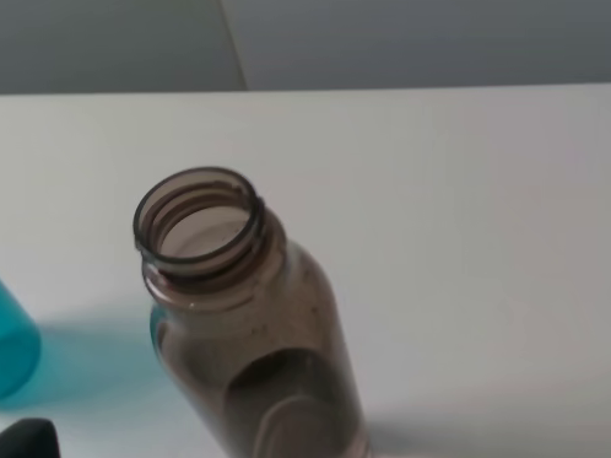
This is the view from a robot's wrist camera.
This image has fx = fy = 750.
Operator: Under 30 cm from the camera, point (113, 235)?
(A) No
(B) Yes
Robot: (A) No
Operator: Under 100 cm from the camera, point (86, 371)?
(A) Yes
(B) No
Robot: (A) Yes
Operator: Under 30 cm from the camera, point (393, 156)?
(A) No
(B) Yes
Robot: (A) No
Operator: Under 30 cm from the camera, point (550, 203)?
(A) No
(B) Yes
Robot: (A) No
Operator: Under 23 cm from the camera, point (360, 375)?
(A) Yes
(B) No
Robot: (B) No
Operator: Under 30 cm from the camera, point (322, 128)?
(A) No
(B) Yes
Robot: (A) No
